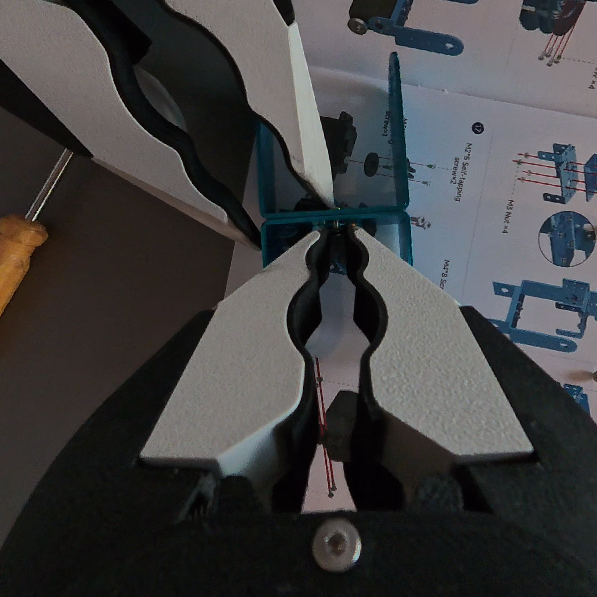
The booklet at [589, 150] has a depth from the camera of 0.15 metres.
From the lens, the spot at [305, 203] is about 0.17 metres away.
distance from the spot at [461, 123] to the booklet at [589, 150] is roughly 0.06 metres
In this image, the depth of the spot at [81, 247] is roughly 0.19 metres.
